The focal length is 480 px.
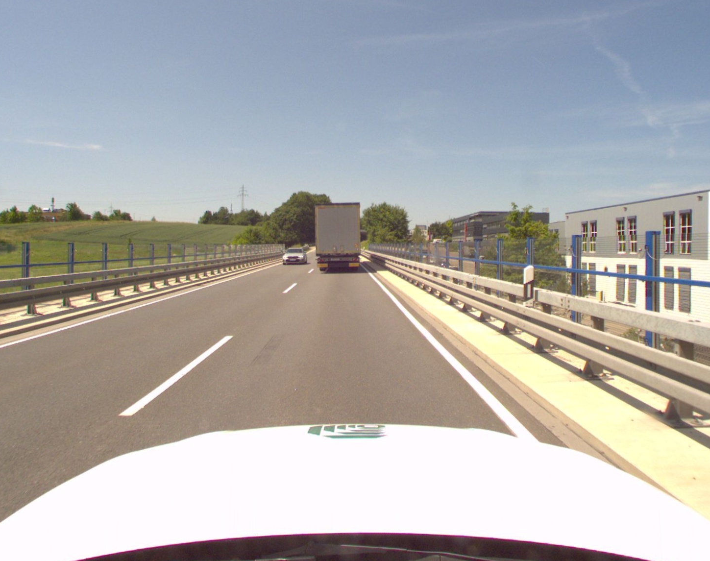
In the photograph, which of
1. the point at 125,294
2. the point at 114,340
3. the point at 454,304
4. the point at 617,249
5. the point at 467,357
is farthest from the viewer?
the point at 617,249

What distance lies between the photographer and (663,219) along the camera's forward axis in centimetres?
6358

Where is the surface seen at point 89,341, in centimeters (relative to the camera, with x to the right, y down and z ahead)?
(-455, 102, 805)

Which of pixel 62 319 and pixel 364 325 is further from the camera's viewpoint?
pixel 62 319

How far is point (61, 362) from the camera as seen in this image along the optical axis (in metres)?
6.71

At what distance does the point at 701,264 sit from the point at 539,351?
63167mm

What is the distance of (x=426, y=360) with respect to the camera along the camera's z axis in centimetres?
653

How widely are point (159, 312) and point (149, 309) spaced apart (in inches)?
33.7

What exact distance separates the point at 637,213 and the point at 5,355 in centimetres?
7730

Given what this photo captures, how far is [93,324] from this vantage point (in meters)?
10.1

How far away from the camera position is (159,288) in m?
17.3

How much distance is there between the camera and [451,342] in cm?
777

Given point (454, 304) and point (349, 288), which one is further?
point (349, 288)

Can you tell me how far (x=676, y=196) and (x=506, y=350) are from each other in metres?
67.2

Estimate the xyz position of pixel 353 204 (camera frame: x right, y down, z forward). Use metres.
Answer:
(-0.13, -4.22, 26.20)

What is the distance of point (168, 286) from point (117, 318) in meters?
7.30

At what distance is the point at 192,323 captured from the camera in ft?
33.1

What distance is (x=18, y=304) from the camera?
9491mm

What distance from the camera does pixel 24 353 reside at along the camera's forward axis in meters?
7.25

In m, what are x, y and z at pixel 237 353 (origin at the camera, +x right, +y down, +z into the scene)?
(-1.75, 1.05, 7.09)

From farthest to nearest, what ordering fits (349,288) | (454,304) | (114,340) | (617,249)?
(617,249) → (349,288) → (454,304) → (114,340)

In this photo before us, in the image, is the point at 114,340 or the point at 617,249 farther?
the point at 617,249

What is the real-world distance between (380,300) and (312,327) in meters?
4.61
